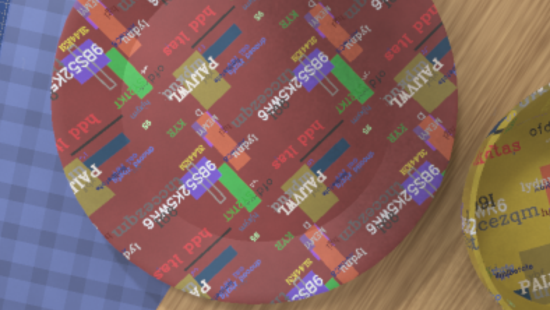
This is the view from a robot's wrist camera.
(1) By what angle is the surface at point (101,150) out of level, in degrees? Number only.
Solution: 21
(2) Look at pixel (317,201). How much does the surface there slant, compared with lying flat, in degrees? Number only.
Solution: 0
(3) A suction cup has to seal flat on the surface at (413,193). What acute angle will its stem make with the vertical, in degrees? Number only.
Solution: 21
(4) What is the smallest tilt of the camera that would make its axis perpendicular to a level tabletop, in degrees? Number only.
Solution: 7
